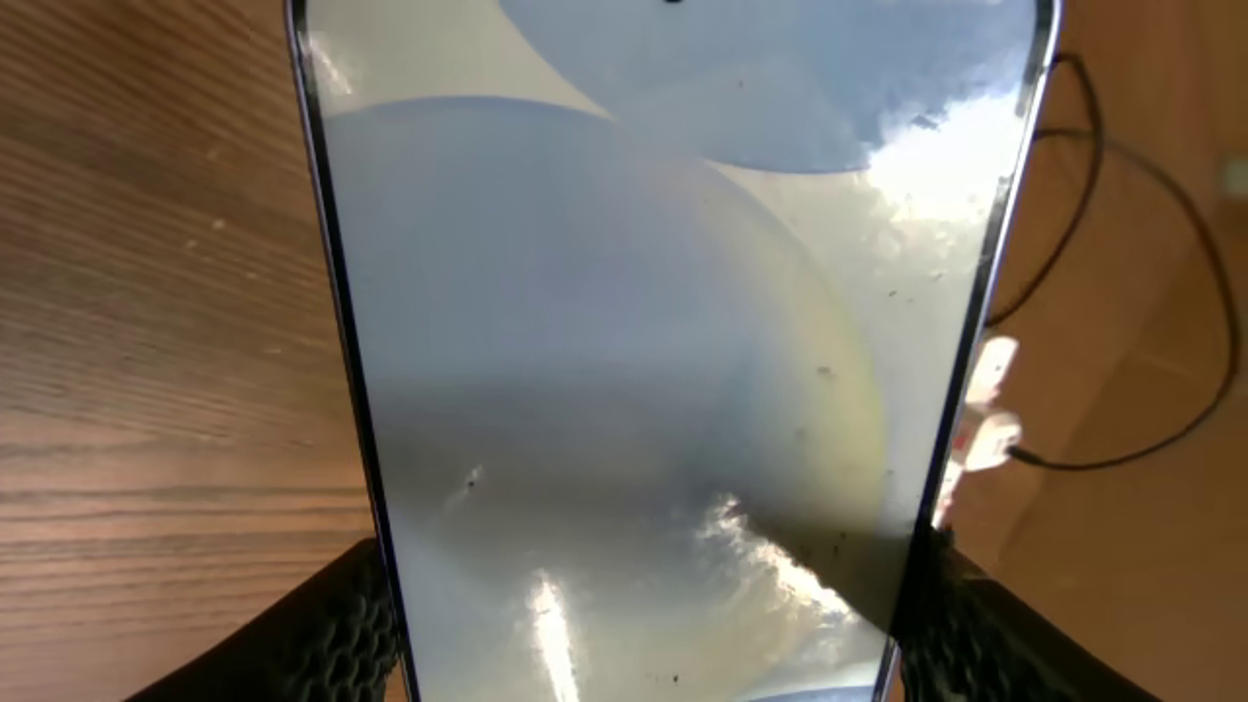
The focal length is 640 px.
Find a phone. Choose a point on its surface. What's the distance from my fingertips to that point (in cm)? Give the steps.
Where the fingertips would meet: at (619, 576), depth ~ 9.5 cm
Phone: at (665, 195), depth ~ 6.9 cm
Forward = object depth - fingertip depth = 6.9 - 9.5 = -2.6 cm
Right of the fingertips ~ 0.5 cm
Down from the fingertips ~ -5.1 cm
Distance = sqrt(forward**2 + right**2 + down**2) = sqrt((-2.6)**2 + 0.5**2 + (-5.1)**2) = 5.7 cm
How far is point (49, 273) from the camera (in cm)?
19.0
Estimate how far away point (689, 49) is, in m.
0.063
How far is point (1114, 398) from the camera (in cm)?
76.0
